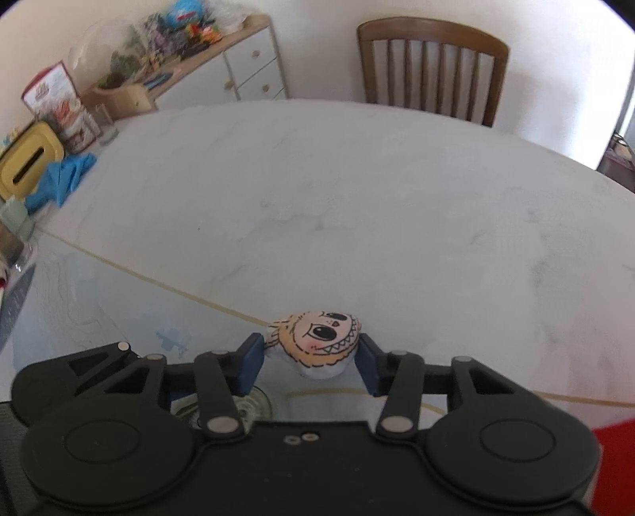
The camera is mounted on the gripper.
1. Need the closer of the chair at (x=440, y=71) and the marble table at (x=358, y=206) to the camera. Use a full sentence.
Of the chair at (x=440, y=71) and the marble table at (x=358, y=206), the camera is closer to the marble table.
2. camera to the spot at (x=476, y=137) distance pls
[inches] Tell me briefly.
The camera is separated from the spot at (x=476, y=137) by 11.0in.
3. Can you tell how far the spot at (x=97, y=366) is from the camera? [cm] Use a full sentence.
The z-distance from the camera to the spot at (x=97, y=366) is 12.8cm.
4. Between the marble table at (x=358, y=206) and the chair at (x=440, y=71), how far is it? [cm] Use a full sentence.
The vector from the chair at (x=440, y=71) to the marble table at (x=358, y=206) has a length of 80.6cm.
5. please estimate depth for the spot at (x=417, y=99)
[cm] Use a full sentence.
The distance between the lens and the spot at (x=417, y=99) is 80.9cm.
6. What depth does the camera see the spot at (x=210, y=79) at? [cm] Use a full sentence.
The estimated depth of the spot at (x=210, y=79) from the camera is 62.5cm.
